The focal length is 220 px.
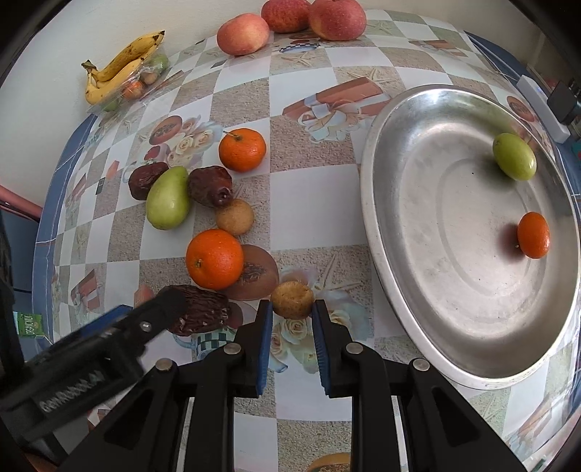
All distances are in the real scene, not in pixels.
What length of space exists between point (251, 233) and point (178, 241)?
0.220ft

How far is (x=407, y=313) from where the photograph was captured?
3.74 inches

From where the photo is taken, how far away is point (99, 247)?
19.9cm

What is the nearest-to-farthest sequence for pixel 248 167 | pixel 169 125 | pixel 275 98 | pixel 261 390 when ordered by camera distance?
pixel 261 390 → pixel 248 167 → pixel 275 98 → pixel 169 125

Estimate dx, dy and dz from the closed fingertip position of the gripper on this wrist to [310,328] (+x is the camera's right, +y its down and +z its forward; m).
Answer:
(0.012, 0.013, 0.006)

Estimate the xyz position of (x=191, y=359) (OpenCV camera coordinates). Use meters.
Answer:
(-0.076, 0.085, 0.146)

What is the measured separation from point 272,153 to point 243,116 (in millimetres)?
59

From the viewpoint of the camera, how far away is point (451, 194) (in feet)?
0.43

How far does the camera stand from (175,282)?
163 mm

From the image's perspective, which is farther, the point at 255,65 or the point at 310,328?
the point at 255,65

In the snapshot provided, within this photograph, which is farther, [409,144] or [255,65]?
[255,65]

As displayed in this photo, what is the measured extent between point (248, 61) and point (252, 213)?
21.7 centimetres

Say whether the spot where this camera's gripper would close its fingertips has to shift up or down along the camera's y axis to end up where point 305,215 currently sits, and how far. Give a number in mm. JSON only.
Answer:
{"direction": "up", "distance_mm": 60}

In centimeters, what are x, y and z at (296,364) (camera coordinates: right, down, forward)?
(0.5, 7.5, 13.2)

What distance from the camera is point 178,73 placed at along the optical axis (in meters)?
0.24

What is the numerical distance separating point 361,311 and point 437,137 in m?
0.15

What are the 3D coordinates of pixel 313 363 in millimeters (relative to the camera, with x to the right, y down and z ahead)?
(16, 73, 130)

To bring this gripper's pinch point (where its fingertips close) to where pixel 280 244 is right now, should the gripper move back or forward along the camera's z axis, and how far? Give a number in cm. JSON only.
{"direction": "forward", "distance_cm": 2.2}

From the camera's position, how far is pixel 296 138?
16.5 centimetres

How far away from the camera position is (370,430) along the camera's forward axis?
1.58 inches

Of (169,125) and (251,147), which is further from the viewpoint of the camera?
(169,125)

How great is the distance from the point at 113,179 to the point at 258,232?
232mm

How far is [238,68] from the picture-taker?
0.20m

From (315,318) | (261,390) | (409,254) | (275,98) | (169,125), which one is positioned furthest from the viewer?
(169,125)

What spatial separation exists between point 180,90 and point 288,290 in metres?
0.30

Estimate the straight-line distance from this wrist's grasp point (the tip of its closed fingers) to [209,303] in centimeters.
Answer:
5.2

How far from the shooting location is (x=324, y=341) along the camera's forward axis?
84 millimetres
